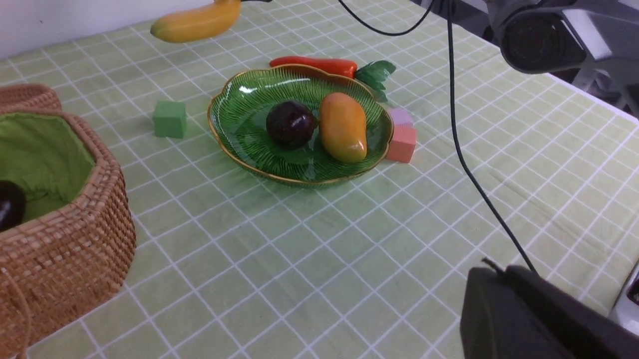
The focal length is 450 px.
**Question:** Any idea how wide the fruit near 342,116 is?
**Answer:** 5.9 centimeters

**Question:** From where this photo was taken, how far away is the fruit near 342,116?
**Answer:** 56.7 centimeters

